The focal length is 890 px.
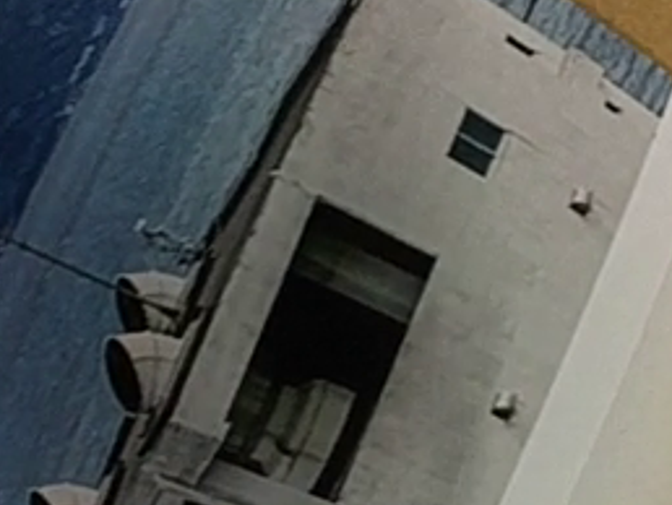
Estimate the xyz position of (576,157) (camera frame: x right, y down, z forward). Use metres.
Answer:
(0.044, -0.018, 0.161)

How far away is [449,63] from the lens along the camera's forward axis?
152 millimetres

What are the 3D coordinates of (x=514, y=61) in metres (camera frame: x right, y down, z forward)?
(0.032, -0.035, 0.156)

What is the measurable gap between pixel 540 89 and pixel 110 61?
0.249ft

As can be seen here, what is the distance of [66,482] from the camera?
0.131 m

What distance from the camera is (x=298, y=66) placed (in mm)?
144

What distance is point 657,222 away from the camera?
16.7 centimetres

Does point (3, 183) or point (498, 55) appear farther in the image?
point (498, 55)

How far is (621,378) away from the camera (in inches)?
6.46

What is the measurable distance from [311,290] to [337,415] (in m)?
0.021

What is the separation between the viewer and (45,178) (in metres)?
0.131

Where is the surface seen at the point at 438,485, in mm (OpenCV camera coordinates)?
(18, 41, 152)

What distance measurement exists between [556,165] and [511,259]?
0.020 metres

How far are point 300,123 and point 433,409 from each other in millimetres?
54

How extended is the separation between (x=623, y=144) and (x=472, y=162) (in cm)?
3.4

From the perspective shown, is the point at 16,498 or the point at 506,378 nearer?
the point at 16,498

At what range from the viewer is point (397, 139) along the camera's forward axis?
149mm

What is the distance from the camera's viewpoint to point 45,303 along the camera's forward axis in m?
0.131

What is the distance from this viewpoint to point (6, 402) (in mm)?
129
